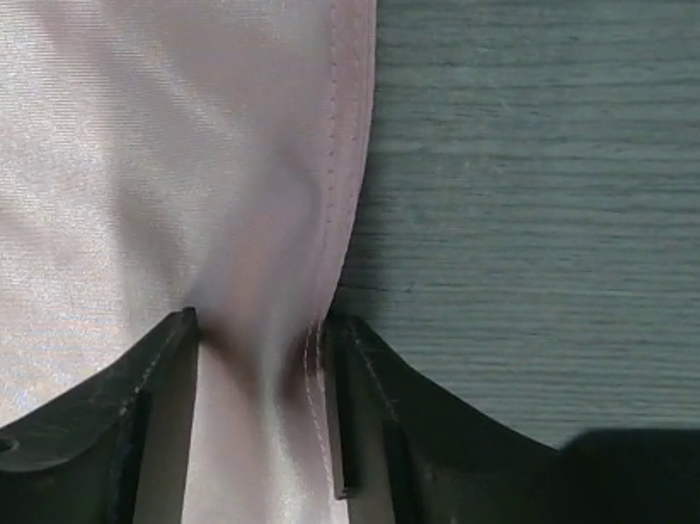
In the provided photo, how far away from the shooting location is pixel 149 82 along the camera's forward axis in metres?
0.124

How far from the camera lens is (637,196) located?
14.3 cm

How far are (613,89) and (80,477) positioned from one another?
4.57 inches

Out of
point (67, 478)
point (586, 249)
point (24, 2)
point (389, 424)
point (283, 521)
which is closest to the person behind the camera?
point (67, 478)

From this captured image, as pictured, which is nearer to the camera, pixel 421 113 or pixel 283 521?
pixel 421 113

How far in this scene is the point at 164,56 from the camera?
0.122 m

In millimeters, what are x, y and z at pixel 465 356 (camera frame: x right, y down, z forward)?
(27, 22, 160)

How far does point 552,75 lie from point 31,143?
10.3 centimetres

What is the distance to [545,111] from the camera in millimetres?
133

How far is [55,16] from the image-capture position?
0.117 m

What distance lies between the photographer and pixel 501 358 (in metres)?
0.160

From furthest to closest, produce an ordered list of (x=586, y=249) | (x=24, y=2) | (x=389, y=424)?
(x=586, y=249)
(x=24, y=2)
(x=389, y=424)

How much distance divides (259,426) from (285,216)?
0.054 meters

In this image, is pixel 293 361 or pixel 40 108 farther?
pixel 293 361

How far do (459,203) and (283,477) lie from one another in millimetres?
81

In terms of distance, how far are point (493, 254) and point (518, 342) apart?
0.081ft

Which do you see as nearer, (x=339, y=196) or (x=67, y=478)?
(x=67, y=478)

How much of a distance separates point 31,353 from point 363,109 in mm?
96

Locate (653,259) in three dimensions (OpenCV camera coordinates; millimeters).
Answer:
(64, -1, 150)

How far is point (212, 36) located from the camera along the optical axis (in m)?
0.121

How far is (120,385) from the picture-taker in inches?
3.78

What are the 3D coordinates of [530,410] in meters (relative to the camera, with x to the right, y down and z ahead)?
(0.043, 0.036, 0.169)

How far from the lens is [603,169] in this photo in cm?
13.9
